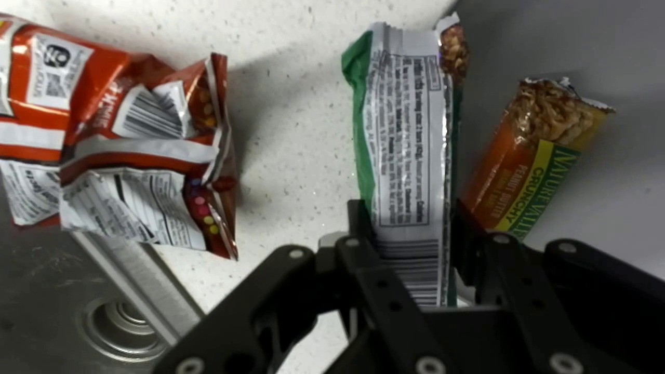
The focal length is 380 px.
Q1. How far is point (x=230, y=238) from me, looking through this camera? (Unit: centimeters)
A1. 21.1 centimeters.

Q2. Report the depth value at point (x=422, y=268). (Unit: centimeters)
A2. 15.3 centimeters.

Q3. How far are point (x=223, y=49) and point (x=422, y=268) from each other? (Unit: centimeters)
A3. 15.3 centimeters.

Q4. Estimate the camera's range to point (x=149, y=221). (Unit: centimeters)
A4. 19.4 centimeters.

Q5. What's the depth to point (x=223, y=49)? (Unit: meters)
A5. 0.205 meters.

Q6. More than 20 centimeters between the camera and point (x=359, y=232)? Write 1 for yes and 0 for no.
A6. 0

